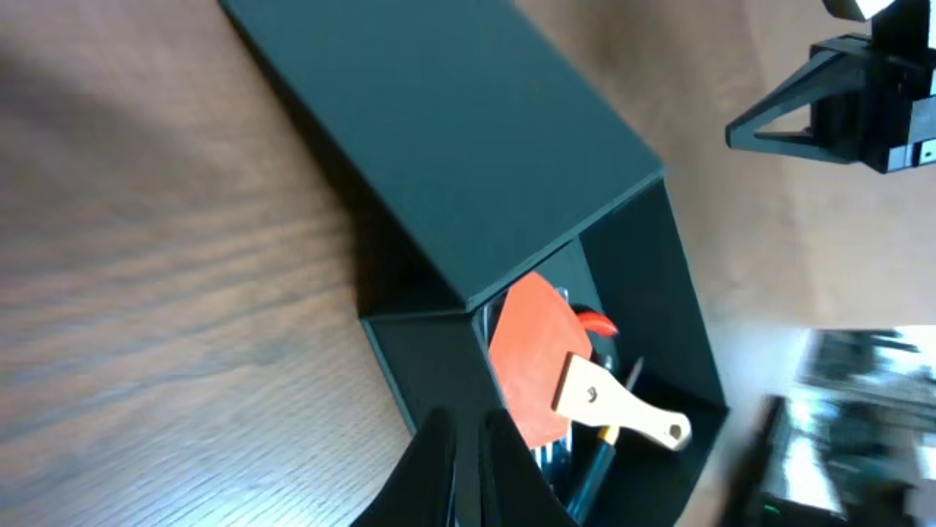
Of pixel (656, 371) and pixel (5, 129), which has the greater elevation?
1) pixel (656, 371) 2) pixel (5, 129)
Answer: 1)
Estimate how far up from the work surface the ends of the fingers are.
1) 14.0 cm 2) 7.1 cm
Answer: 1)
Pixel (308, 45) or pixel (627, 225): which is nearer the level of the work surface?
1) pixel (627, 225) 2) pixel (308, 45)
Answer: 2)
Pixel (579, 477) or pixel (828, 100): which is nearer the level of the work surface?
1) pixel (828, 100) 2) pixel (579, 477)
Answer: 2)
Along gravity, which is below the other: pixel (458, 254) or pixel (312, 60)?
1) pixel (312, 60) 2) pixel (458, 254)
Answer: 1)
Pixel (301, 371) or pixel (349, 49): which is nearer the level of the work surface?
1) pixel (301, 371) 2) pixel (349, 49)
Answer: 1)
